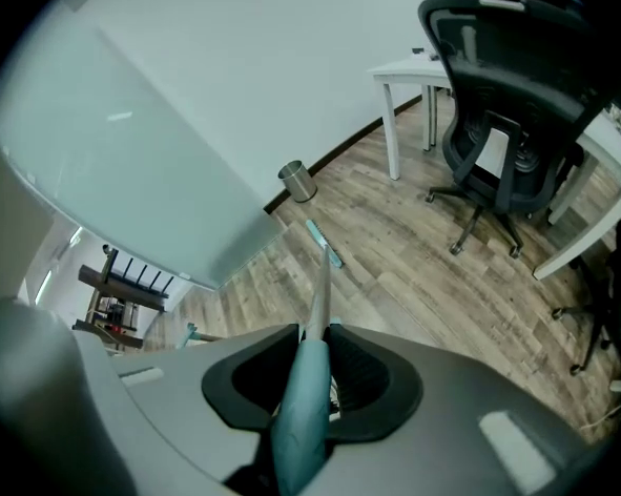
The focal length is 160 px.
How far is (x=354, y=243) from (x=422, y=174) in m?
0.771

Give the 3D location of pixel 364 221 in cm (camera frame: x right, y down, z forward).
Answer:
(36.2, -18.2, 102.6)

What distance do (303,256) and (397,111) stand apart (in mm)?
2144

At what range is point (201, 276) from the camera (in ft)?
3.922

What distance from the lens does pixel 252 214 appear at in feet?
3.620

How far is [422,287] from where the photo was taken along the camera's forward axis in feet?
2.271

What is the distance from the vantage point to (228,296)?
1.259m

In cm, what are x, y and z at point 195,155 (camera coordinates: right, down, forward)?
(-64.6, -51.9, 70.3)

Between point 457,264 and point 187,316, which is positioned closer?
point 457,264

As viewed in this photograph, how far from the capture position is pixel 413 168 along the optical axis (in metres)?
1.039

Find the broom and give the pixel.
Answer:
(301,413)

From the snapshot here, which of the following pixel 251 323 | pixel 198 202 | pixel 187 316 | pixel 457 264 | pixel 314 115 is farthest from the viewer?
pixel 187 316

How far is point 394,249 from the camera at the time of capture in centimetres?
85.0

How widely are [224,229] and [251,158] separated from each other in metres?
0.615

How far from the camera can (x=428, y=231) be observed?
2.618ft

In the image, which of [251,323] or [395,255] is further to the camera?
[251,323]

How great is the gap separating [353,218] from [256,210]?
0.694m

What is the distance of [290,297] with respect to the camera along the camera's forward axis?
1.001m
